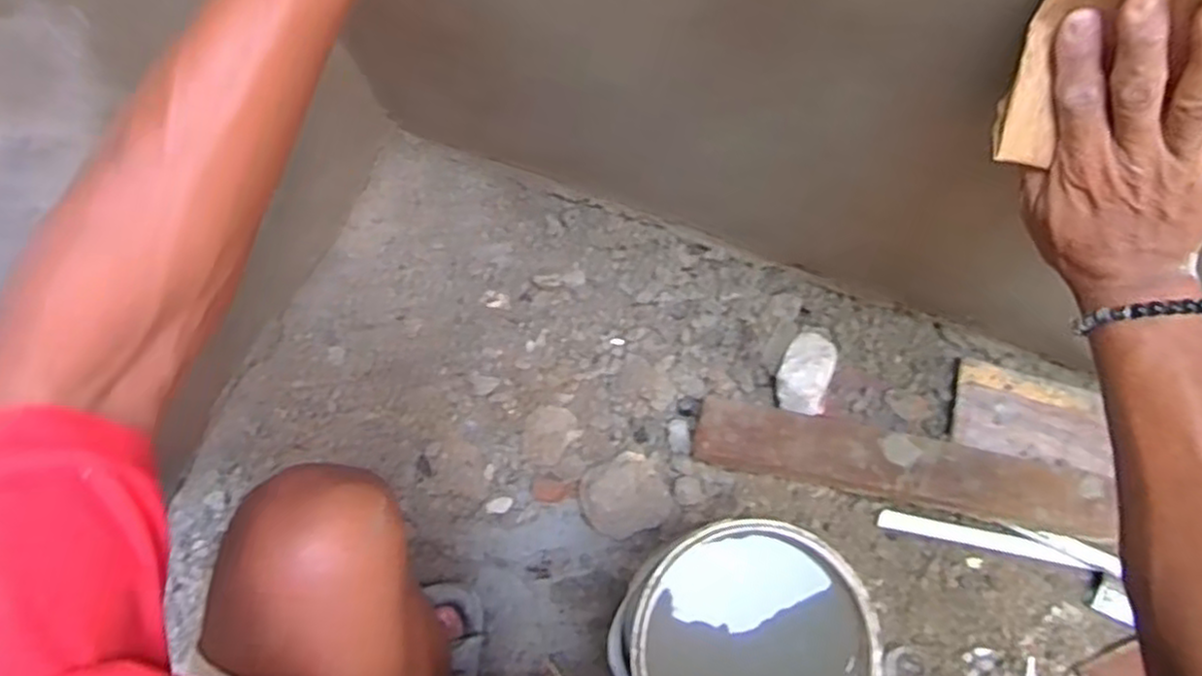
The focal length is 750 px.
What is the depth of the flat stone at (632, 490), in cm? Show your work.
Endpoints: (584, 517), (662, 477)
Real size ~ 8.7 cm
Apparent size = sqrt((662 - 584)**2 + (517 - 477)**2) = 88 px
Depth = focal length * real size / apparent size = 750 * 8.7 / 88 = 74.1 cm
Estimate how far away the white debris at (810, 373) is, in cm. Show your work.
Endpoints: (817, 332), (794, 412)
Real size ~ 8.5 cm
Apparent size = sqrt((817 - 794)**2 + (412 - 332)**2) = 83 px
Depth = focal length * real size / apparent size = 750 * 8.5 / 83 = 76.8 cm
